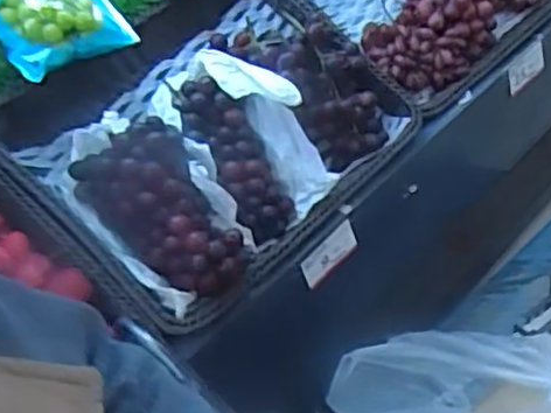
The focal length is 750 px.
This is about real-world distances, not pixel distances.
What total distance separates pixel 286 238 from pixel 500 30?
59.6cm

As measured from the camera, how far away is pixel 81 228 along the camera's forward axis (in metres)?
0.998

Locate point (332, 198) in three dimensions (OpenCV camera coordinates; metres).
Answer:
(0.081, -0.011, 1.063)

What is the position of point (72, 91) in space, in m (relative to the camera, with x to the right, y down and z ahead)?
(-0.298, -0.173, 1.179)

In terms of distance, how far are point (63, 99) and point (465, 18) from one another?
2.115ft

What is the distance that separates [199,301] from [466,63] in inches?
23.21

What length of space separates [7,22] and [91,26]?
104 mm

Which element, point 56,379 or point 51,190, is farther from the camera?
point 51,190

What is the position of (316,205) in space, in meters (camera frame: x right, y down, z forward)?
(0.059, -0.001, 1.051)

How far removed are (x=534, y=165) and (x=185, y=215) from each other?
1.155 meters

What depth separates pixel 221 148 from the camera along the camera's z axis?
105.5 cm

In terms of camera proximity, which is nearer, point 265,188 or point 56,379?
point 56,379

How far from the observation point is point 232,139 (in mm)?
1060

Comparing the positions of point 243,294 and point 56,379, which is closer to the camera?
point 56,379

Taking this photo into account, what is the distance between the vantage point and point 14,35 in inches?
40.54

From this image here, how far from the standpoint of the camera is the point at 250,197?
40.79 inches

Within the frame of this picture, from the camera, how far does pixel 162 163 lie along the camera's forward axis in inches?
38.55

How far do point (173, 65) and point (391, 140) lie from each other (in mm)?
347

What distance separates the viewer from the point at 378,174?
3.548 ft

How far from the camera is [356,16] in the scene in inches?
50.25

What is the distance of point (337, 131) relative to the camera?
1.136 metres
